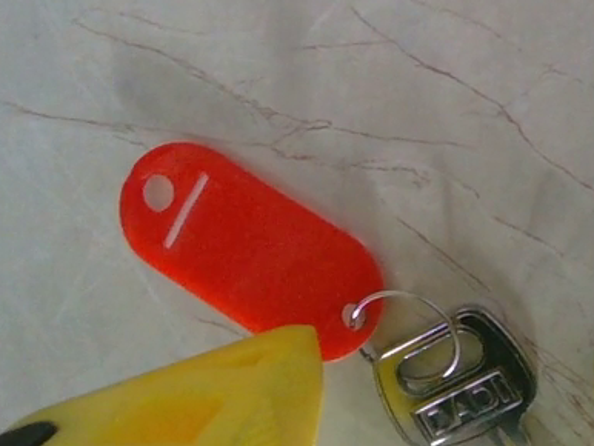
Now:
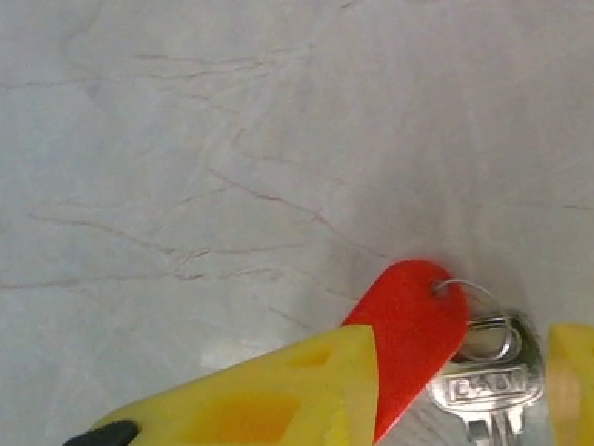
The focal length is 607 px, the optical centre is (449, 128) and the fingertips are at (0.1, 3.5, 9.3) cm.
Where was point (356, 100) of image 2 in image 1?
out of view
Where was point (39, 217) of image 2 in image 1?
[88, 27]
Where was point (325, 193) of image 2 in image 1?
[524, 81]
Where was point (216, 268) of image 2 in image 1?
[334, 152]
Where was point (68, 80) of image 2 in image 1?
out of view
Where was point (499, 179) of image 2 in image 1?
out of view
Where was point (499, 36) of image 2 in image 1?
out of view
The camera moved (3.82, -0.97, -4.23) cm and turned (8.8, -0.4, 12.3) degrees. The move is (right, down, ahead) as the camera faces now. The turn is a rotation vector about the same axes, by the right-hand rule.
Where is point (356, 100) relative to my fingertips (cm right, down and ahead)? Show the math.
In image 1: out of view, so can't triangulate
Depth by eye: about 12.9 cm
Right of the camera = (x - centre x) * depth / focal length = (356 - 449) * 12.9 / 607 = -2.0 cm
Down from the camera = (y - centre y) * depth / focal length = (100 - 128) * 12.9 / 607 = -0.6 cm
Offset = (right, down, depth) - fingertips = (-2.0, -0.6, 12.9) - (0.1, 3.5, 9.3) = (-2.1, -4.1, 3.6) cm
Between the fingers? no
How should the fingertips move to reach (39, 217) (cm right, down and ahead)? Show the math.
In image 1: (88, 27)
Lens distortion: small
Without the rotation = (88, 27) rotated by (-8.8, 0.4, -12.3) degrees = (92, 198)
Parallax in x = 92 - 39 = 53 px
Pixels from centre = 92 - 449 = -357 px
Depth = (focal length * move right - pixels from centre * move ahead) / parallax = (607 * 3.82 - (-357) * (-4.23)) / 53 = (2318.74 - 1510.11) / 53 = 808.63 / 53 = 15.3 cm
Right of the camera: about -10.5 cm
Down from the camera: about 2.3 cm
Offset = (right, down, depth) - fingertips = (-10.5, 2.3, 15.3) - (0.1, 3.5, 9.3) = (-10.6, -1.2, 6.0) cm
Between the fingers? no
